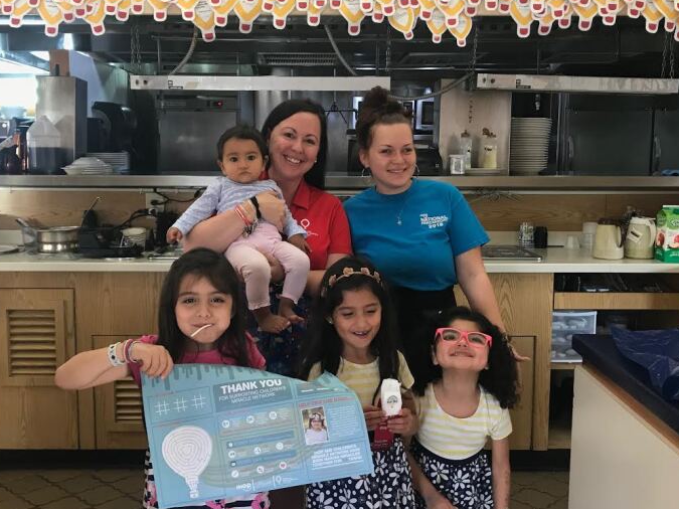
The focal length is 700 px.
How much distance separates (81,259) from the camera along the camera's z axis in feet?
10.5

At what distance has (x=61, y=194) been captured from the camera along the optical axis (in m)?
3.75

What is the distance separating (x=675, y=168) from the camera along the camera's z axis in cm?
659

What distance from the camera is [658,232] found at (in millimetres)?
3373

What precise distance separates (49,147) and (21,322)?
1109 millimetres

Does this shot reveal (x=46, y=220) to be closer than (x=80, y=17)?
No

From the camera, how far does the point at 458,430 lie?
1859mm

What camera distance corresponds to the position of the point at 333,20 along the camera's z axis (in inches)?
134

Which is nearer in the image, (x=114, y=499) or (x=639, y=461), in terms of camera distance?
(x=639, y=461)

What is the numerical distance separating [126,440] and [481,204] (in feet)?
7.23

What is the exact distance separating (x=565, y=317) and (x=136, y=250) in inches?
80.7

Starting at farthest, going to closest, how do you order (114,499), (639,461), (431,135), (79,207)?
(431,135) > (79,207) > (114,499) > (639,461)

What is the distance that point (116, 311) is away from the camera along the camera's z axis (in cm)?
312

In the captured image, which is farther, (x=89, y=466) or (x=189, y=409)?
(x=89, y=466)

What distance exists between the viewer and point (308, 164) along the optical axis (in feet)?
6.53

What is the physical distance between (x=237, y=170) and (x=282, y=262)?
0.29 metres

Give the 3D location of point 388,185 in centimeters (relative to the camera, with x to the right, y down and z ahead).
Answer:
(14, -20, 197)

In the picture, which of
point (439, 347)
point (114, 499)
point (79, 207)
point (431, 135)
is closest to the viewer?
point (439, 347)

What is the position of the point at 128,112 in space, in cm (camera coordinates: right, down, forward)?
(-165, -111, 535)

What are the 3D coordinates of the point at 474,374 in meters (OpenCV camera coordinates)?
(0.36, 0.32, 1.88)

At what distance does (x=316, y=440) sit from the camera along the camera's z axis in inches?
59.2

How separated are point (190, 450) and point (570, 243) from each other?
2837mm

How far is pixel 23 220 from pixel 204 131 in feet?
7.82
